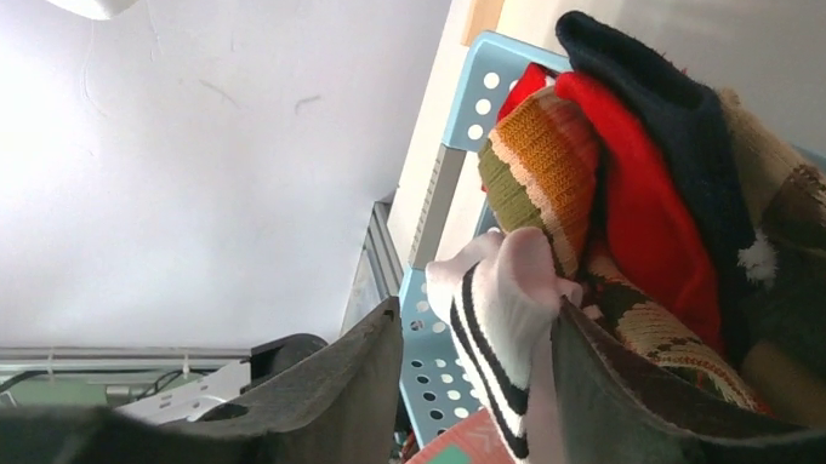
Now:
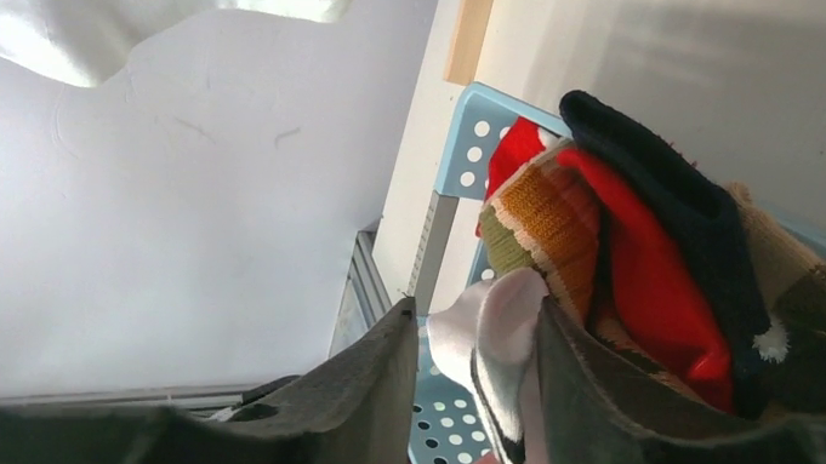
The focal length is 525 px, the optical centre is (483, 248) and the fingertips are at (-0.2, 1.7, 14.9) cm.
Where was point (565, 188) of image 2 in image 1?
[563, 122]
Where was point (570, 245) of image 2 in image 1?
[566, 179]
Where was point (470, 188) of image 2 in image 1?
[477, 141]
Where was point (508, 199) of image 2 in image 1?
[505, 130]
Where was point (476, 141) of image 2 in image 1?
[485, 92]
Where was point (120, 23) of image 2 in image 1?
out of view
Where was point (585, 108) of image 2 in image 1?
[580, 26]
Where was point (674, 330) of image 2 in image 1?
[662, 256]
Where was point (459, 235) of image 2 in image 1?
[465, 189]
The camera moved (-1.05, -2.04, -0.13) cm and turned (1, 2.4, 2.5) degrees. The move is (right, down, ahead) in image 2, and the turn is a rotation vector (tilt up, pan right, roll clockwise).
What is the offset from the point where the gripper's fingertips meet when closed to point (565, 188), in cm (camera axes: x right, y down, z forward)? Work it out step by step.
Same point in image 1: (563, 122)
Lens distortion: small
With the camera's turn undone = (563, 122) rotated by (-1, -2.4, -2.5) degrees = (535, 129)
Shift in y = 129 - 188 = -59 px
Pixels from centre = 129 - 248 = -119 px
Depth = (focal length * move down - pixels from centre * move ahead) / shift = (525 * (-2.04) - (-119) * (-0.13)) / (-59) = (-1071 - 15.47) / (-59) = -1086.47 / (-59) = 18.4 cm
Right of the camera = (x - centre x) * depth / focal length = (565 - 483) * 18.4 / 525 = 2.9 cm
Down from the camera = (y - centre y) * depth / focal length = (188 - 248) * 18.4 / 525 = -2.1 cm
From the fingertips = (right, down, depth) - fingertips = (2.9, -2.1, 18.4) - (-0.2, 1.7, 14.9) = (3.1, -3.8, 3.5) cm
Between the fingers? no
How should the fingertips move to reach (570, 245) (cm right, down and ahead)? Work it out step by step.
Same point in image 1: (566, 179)
Lens distortion: small
With the camera's turn undone = (566, 179) rotated by (-1, -2.4, -2.5) degrees = (541, 186)
Shift in y = 186 - 245 = -59 px
Pixels from centre = 186 - 248 = -62 px
Depth = (focal length * move down - pixels from centre * move ahead) / shift = (525 * (-2.04) - (-62) * (-0.13)) / (-59) = (-1071 - 8.06) / (-59) = -1079.06 / (-59) = 18.3 cm
Right of the camera = (x - centre x) * depth / focal length = (570 - 483) * 18.3 / 525 = 3.0 cm
Down from the camera = (y - centre y) * depth / focal length = (245 - 248) * 18.3 / 525 = -0.1 cm
From the fingertips = (right, down, depth) - fingertips = (3.0, -0.1, 18.3) - (-0.2, 1.7, 14.9) = (3.2, -1.8, 3.4) cm
Between the fingers? no
